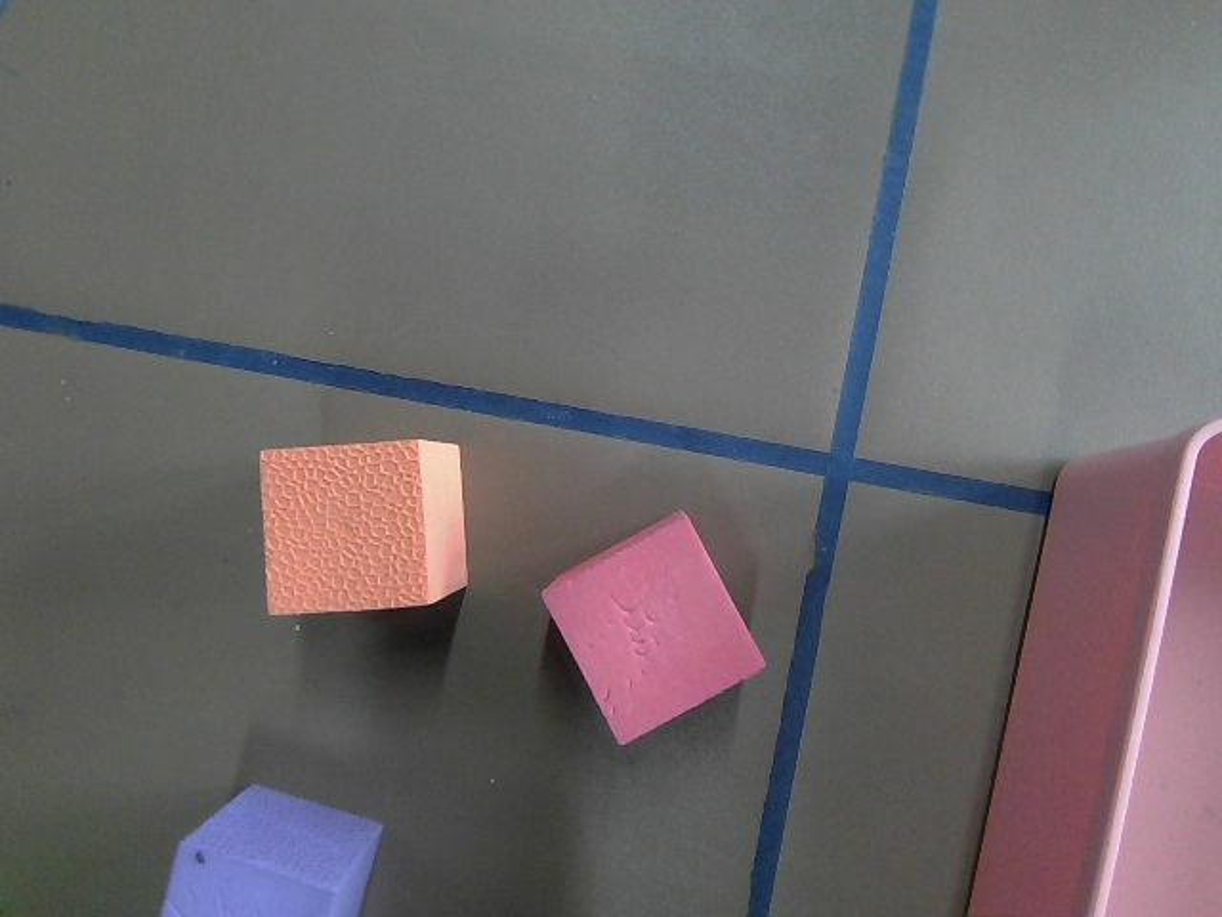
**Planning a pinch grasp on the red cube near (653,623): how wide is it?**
60 mm

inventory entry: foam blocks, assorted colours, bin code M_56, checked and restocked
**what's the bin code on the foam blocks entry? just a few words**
bin code M_56

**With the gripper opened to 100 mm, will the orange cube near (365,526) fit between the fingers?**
yes

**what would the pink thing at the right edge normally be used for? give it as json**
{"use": "holding or storing things"}

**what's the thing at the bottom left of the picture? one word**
block

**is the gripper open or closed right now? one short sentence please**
the gripper isn't visible in this photo, so i can't tell.

